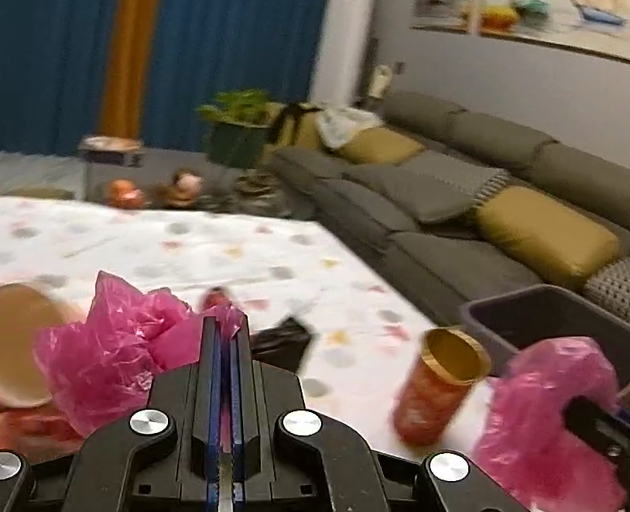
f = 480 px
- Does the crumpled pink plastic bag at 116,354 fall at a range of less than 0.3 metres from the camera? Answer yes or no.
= yes
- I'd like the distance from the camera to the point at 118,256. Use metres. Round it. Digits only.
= 0.55
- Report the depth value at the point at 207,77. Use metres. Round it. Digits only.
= 3.21
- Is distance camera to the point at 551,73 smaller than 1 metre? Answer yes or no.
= no
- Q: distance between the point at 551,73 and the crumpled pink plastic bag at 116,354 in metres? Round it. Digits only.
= 2.65
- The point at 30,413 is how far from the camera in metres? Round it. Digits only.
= 0.21
